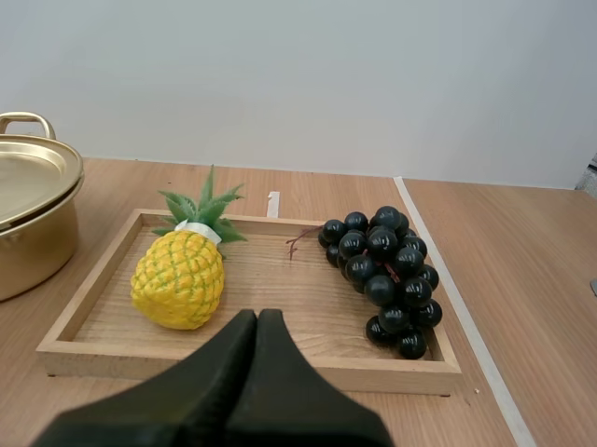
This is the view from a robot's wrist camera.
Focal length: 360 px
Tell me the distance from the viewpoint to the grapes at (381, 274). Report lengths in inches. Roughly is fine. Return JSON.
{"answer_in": 10}

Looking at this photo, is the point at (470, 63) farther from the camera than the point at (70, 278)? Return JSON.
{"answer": true}

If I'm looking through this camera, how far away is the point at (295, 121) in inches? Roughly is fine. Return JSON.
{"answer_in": 18}

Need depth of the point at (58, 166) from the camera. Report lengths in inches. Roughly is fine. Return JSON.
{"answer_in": 12}

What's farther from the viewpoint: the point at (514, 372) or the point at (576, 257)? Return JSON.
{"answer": "point at (576, 257)"}

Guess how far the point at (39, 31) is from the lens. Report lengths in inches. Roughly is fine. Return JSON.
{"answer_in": 15}

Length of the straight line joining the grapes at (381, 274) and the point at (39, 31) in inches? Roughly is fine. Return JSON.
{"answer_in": 17}

